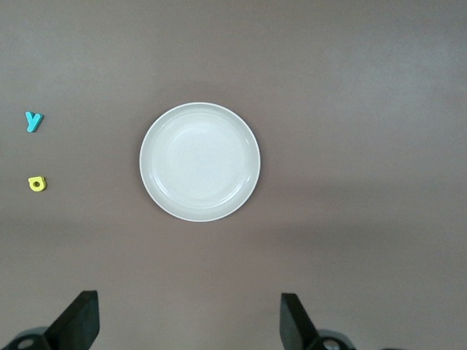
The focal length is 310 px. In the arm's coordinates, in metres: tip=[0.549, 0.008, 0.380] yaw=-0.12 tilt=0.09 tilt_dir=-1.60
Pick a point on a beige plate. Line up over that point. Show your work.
Beige plate: pixel (199, 162)
Spot straight below the gripper: (202, 176)
Offset right in the image ≈ -0.005 m
Offset up in the image ≈ 0.026 m
Image right, in the arm's axes = (cos(yaw), sin(yaw)) = (cos(-0.12), sin(-0.12)) = (0.993, -0.120)
Image up, in the arm's axes = (-sin(yaw), cos(yaw)) = (0.120, 0.993)
Move = offset right · image right + offset up · image up = -0.005 · (0.993, -0.120) + 0.026 · (0.120, 0.993) = (-0.002, 0.026) m
Goal = tip + move = (0.549, 0.008) + (-0.002, 0.026) = (0.547, 0.034) m
Length of the move = √((-0.002)² + 0.026²) = 0.026 m
Lined up already (within 0.02 m)? 0.026 ≥ 0.02, so no
